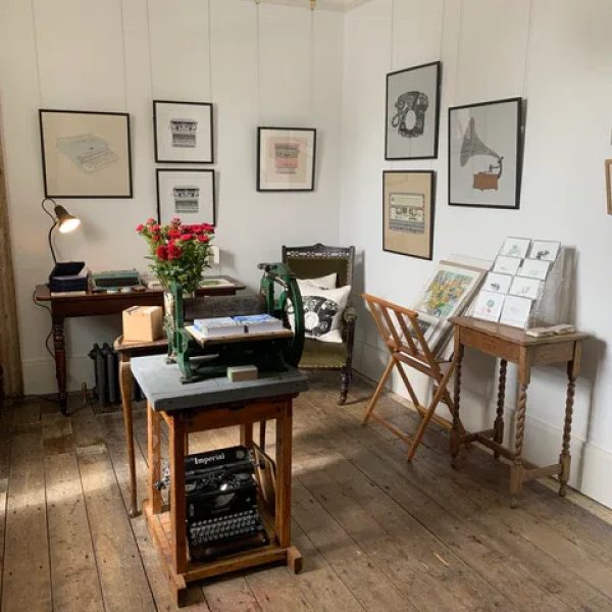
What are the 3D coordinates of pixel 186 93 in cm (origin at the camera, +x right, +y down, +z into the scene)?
(-91, -162, 480)

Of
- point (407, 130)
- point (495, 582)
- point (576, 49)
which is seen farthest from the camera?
point (407, 130)

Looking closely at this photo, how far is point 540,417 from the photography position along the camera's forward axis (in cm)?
354

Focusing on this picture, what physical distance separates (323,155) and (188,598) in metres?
3.80

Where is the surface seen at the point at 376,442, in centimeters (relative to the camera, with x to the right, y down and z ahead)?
(45, 85, 396)

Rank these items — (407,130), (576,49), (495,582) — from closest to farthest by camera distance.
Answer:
(495,582) → (576,49) → (407,130)

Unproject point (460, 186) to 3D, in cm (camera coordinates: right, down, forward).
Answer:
(97, -75, 397)

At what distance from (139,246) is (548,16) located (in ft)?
10.4

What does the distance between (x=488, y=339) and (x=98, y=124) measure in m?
3.14

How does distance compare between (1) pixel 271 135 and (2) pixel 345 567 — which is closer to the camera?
(2) pixel 345 567

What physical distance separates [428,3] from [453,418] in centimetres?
268

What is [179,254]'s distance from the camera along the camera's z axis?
259 centimetres

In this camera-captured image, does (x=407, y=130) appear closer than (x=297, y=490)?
No

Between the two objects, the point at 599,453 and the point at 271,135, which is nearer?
the point at 599,453

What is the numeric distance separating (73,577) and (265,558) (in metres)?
0.79

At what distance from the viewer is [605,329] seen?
312 centimetres

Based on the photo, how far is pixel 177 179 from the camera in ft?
16.0

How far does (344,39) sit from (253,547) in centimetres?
415

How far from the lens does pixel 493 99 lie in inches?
144

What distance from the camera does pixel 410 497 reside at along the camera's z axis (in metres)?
3.28

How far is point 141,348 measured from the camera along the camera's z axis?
9.68 ft

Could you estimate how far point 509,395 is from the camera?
3.74 meters

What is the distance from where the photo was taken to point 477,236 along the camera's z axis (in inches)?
153
